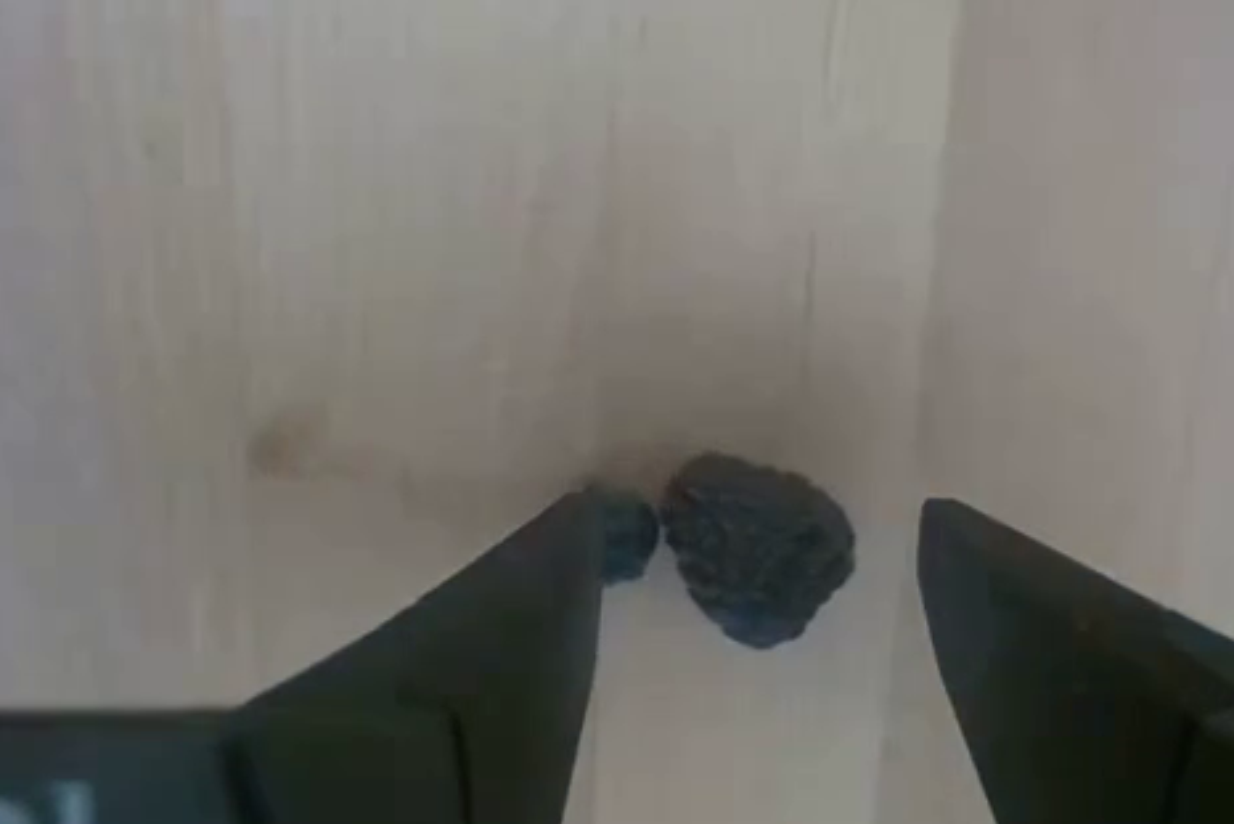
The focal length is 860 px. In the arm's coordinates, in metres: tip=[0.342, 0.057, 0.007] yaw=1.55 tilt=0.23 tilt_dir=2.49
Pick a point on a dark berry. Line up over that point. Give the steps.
Dark berry: pixel (758, 547)
Spot straight below the gripper: (754, 530)
Gap right in the picture: about 0.001 m
Gap up in the picture: about -0.002 m
Picture right, in the arm's axes = (cos(yaw), sin(yaw)) = (cos(1.55), sin(1.55)) = (0.021, 1.000)
Picture up, in the arm's axes = (-sin(yaw), cos(yaw)) = (-1.000, 0.021)
Move = gap right * picture right + gap up * picture up = 0.001 * (0.021, 1.000) + (-0.002) * (-1.000, 0.021) = (0.002, 0.001) m
Goal = tip + move = (0.342, 0.057) + (0.002, 0.001) = (0.344, 0.058) m
Length of the move = sqrt(0.002^2 + 0.001^2) = 0.002 m
Lined up to begin with (within 0.02 m)? 0.002 < 0.02, so yes
